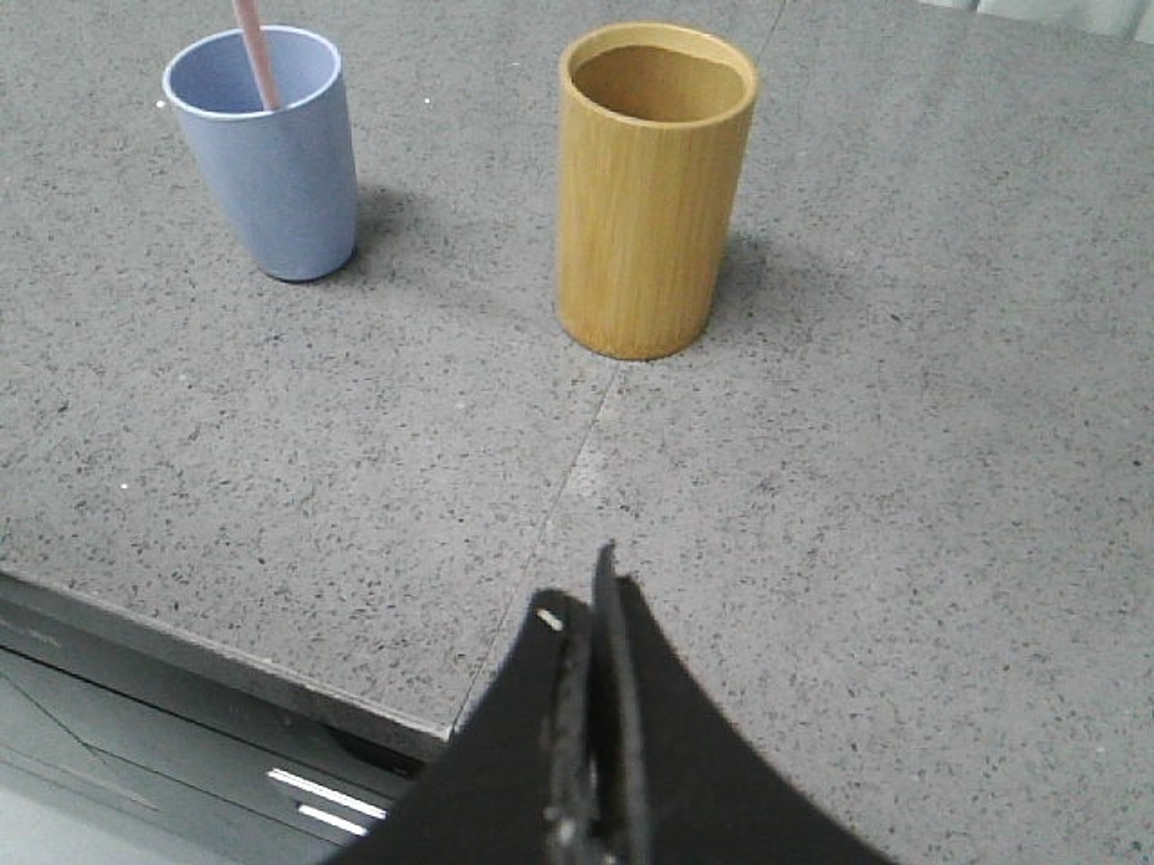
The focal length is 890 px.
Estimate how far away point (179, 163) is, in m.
0.535
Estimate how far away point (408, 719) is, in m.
0.320
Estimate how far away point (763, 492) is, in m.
0.389
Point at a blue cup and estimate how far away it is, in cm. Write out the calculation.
Location: (278, 170)
Endpoints: (198, 164), (350, 145)
Size in the image = √((350 − 198)² + (164 − 145)²) = 153 px
Real size ≈ 6.9 cm
Distance = focal length × real size ÷ size in the image = 890 × 6.9 ÷ 153 = 40.1 cm
